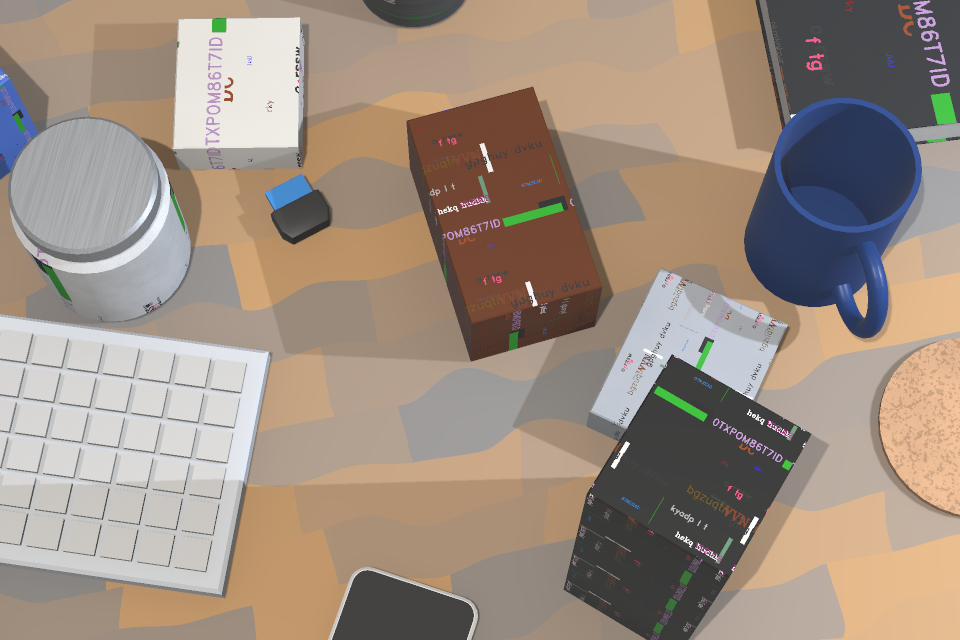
[request] How far is the box at x=679, y=502 from where the picture was taken? Answer in cm. Format: JSON
[reply] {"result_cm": 74.5}
[request] Depth of the plug at x=298, y=210 from the viewer? Answer in cm. Format: JSON
[reply] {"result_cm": 99.1}
[request] What's the depth to the mug at x=841, y=186? Answer in cm. Format: JSON
[reply] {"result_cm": 99.6}
[request] From this vantage point, how far off is point x=224, y=594? Answer in cm. Format: JSON
[reply] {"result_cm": 93.0}
[request] If you stretched a string from point x=465, y=261 straight to the plug at x=298, y=210, how long would it be? Answer in cm. Format: JSON
[reply] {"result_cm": 11.4}
[request] Give the depth of point x=81, y=429 relative to the camera. Answer in cm. Format: JSON
[reply] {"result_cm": 94.4}
